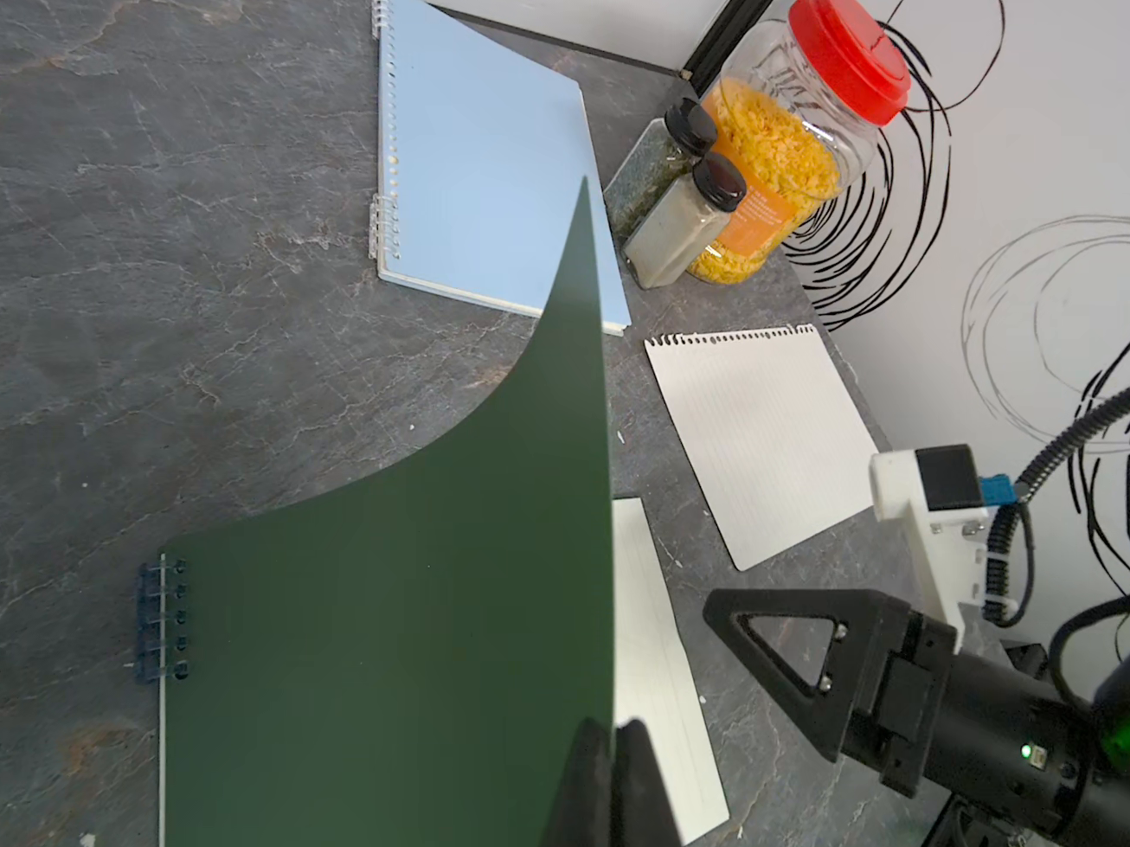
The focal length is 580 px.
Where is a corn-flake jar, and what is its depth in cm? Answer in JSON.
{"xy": [805, 93], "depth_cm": 42.2}
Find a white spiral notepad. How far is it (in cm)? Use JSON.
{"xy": [766, 417], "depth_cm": 51.2}
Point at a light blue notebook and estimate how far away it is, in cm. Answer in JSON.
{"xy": [489, 157], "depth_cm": 45.0}
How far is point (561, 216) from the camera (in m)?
0.468
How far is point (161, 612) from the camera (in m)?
0.234
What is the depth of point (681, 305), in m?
0.516
